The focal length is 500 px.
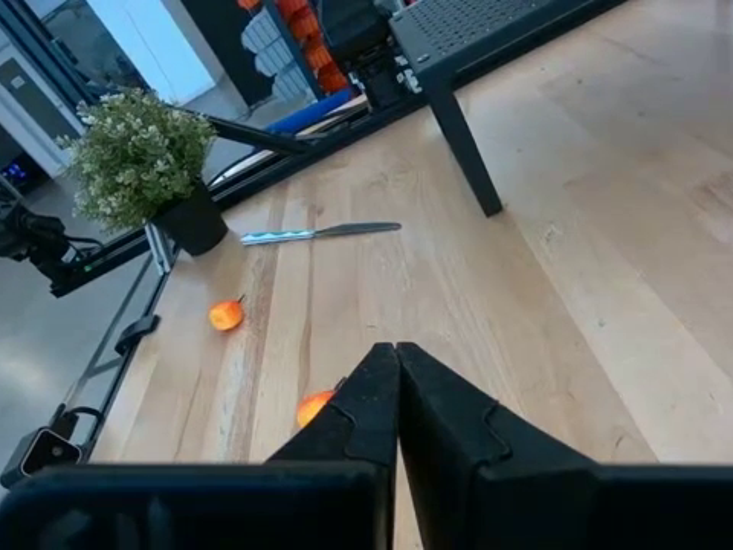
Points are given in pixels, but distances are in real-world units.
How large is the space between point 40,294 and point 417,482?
4428 millimetres

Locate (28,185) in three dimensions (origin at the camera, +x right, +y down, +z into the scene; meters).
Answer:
(-3.327, -0.879, 4.664)

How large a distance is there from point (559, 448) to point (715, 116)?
0.420 meters

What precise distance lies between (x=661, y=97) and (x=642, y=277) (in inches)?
8.52

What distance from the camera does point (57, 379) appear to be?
2.485 meters

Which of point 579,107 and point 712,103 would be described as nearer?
point 712,103

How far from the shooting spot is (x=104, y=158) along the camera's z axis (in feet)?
1.734

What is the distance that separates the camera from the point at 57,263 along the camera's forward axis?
77.9cm

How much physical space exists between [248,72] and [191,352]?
161.63 inches

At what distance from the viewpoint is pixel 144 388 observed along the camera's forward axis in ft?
1.556

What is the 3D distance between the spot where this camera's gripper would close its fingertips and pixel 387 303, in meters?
0.289

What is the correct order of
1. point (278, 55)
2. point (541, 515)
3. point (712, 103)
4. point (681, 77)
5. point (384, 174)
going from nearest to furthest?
point (541, 515), point (712, 103), point (681, 77), point (384, 174), point (278, 55)

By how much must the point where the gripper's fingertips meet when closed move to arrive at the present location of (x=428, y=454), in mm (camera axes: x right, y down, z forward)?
(4, 9, -32)

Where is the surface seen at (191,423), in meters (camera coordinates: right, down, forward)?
(-0.145, 0.123, 0.400)

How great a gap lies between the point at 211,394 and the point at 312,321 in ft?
0.350

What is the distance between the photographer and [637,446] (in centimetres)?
23.5

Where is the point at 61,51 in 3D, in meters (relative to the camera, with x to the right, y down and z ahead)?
(-0.386, -0.283, 0.603)

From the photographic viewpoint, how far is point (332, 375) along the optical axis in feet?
1.203

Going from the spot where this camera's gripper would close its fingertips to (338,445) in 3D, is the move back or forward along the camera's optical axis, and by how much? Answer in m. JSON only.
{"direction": "back", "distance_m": 0.047}

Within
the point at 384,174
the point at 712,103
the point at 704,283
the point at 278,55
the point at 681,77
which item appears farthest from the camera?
the point at 278,55

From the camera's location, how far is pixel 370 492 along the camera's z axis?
0.035 m

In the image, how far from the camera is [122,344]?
0.560 meters

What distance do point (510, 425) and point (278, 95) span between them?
2857mm

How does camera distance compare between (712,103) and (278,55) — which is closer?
(712,103)

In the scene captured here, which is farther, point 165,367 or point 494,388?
point 165,367

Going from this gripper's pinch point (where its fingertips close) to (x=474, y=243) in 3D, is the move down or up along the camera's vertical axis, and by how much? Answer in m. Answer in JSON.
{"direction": "up", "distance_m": 0.044}

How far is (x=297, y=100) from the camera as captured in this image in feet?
8.818
